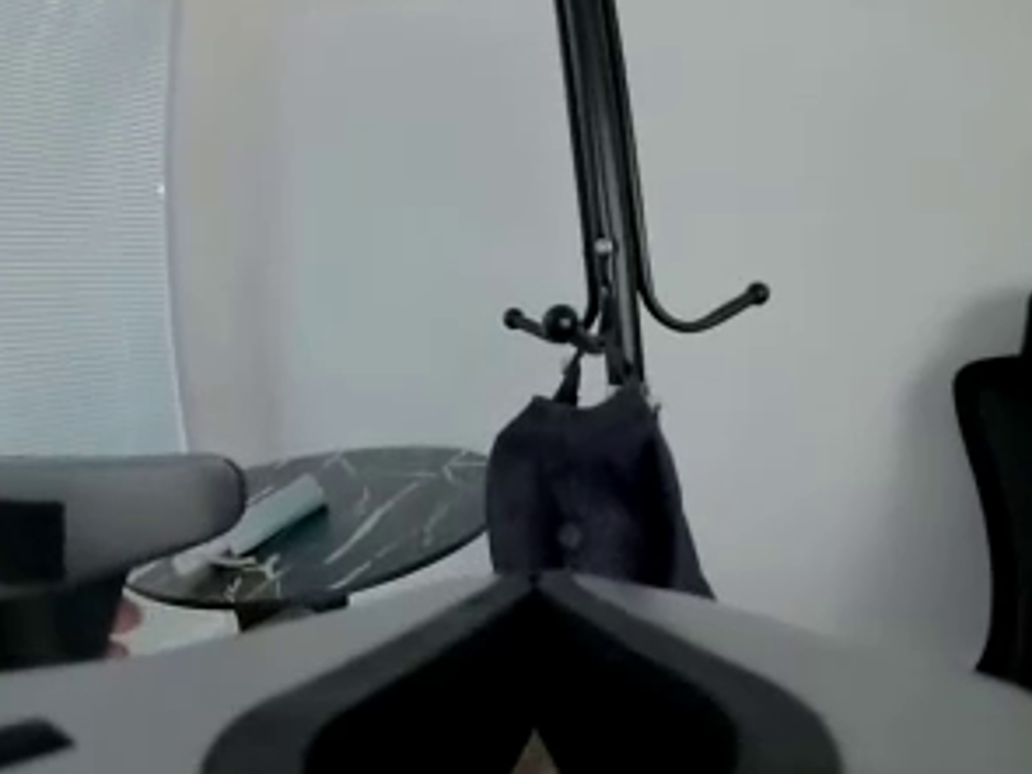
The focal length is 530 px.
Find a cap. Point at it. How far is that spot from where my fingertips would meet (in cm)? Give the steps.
Where the fingertips would meet: at (490, 561), depth: about 10.7 cm
Cap: at (585, 485), depth: about 32.0 cm
Forward = object depth - fingertip depth = 32.0 - 10.7 = 21.3 cm
Right of the fingertips: about 4.6 cm
Down from the fingertips: about 5.5 cm
Distance = sqrt(forward^2 + right^2 + down^2) = sqrt(21.3^2 + 4.6^2 + 5.5^2) = 22.5 cm
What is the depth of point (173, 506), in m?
0.113
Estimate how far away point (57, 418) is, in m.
1.259
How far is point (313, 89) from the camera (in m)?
1.561
